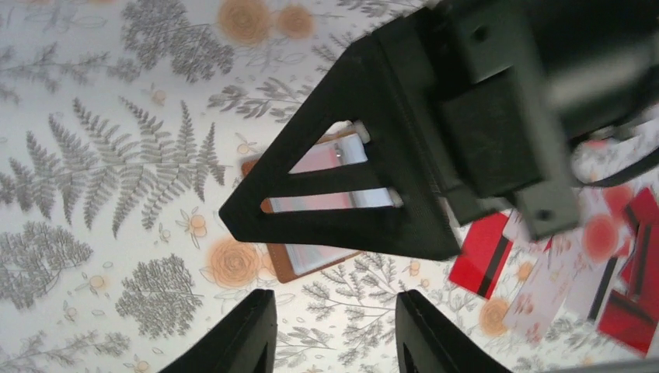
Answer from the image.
(1) What's the distance to the surface at [408, 33] from the camera position?
Solution: 3.2 inches
(2) Estimate the distance between the camera and the surface at [61, 88].
Solution: 9.3 inches
(3) Based on this photo, what's the distance between the surface at [106, 21] and the surface at [572, 257]?
Solution: 18.9 inches
(4) Taking depth into account, what's the distance between the surface at [238, 146] and the surface at [221, 238]?
Solution: 2.9 inches
(5) Guess how far the surface at [572, 257] is from the lens.
Solution: 14.1 inches
(6) From this vantage point, how far off is the surface at [106, 21]?
Solution: 9.6 inches
(7) Quick check: how far is the surface at [280, 283] from the surface at [408, 33]?
Solution: 9.3 inches
(8) What is the depth value of the surface at [221, 238]?
Solution: 10.5 inches
